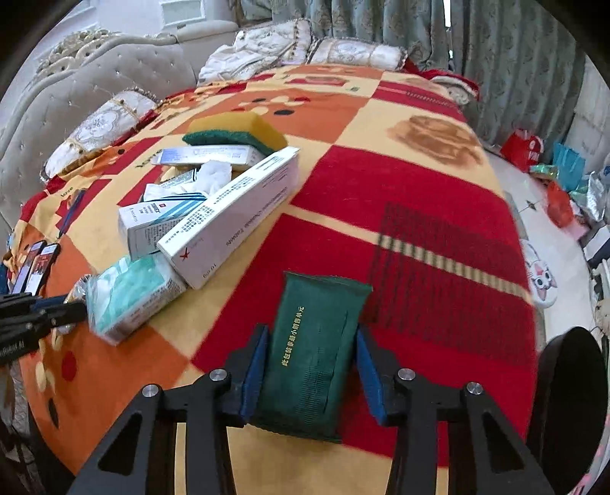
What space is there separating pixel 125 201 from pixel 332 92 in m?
0.445

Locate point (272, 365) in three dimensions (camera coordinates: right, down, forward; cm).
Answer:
(-1.6, 4.3, 10.0)

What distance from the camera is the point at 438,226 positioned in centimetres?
17.2

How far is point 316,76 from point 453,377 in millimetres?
754

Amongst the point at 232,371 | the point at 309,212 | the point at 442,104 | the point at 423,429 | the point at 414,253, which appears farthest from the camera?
the point at 442,104

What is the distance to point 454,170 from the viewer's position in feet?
0.726

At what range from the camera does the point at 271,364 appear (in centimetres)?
10.0

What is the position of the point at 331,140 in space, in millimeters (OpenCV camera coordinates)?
(30, -159, 254)

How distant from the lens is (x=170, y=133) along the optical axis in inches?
13.34

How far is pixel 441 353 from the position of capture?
11.8cm

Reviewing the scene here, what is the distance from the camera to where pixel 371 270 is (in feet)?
0.499

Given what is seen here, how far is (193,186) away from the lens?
175 millimetres

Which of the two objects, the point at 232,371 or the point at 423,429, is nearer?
the point at 423,429

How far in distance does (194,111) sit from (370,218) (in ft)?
1.629

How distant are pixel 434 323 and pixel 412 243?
6.4cm

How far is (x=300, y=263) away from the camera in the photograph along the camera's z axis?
0.157 metres

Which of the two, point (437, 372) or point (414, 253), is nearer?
point (437, 372)
